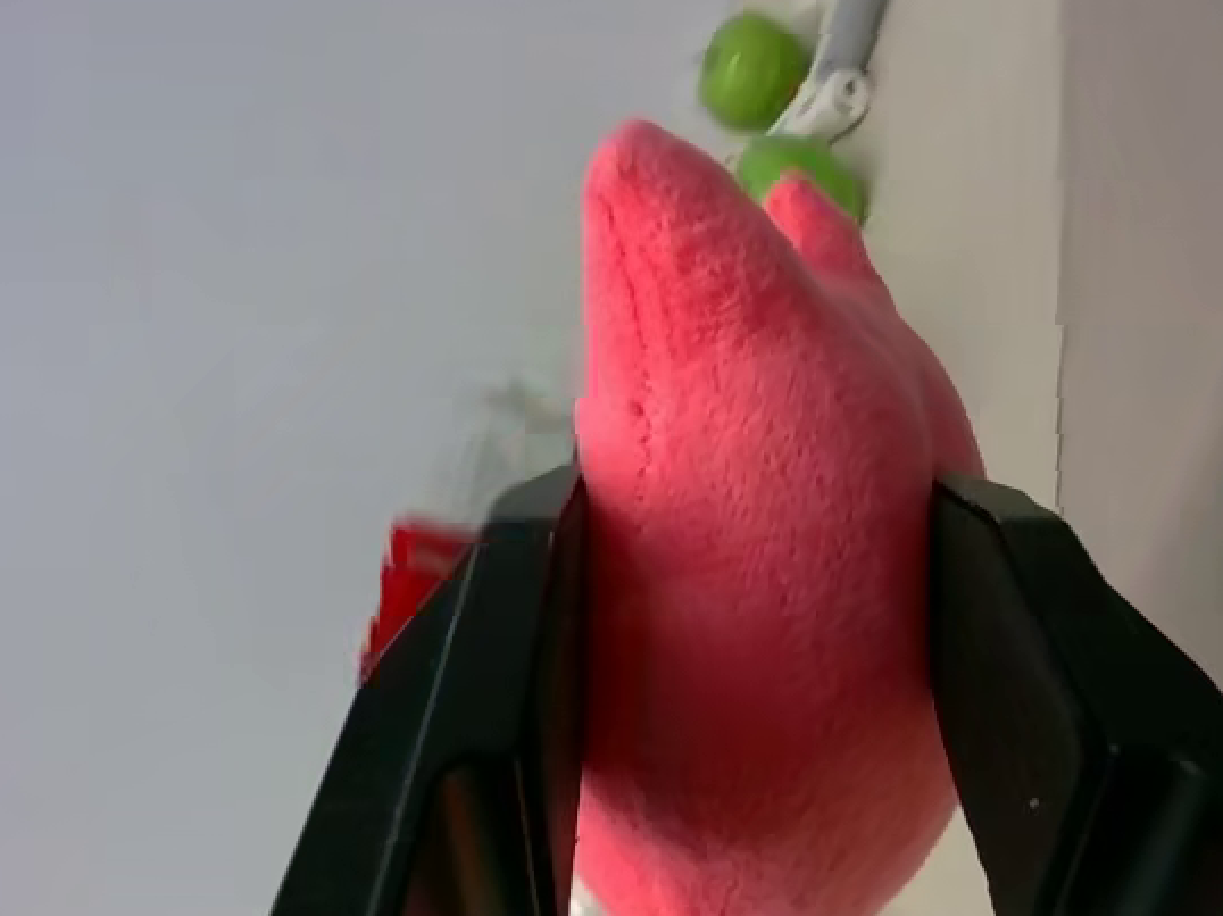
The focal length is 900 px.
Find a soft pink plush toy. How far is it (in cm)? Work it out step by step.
Location: (769, 423)
Opposite edges: (591, 547), (925, 549)
Size in pixels = sqrt((925 - 591)^2 + (549 - 547)^2) = 334 px
Physical size ≈ 3.2 cm
Distance from the camera = focal length * physical size / size in pixels = 900 * 3.2 / 334 = 8.6 cm
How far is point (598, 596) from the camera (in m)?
0.087
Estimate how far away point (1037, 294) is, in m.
0.318
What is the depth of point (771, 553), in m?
0.081
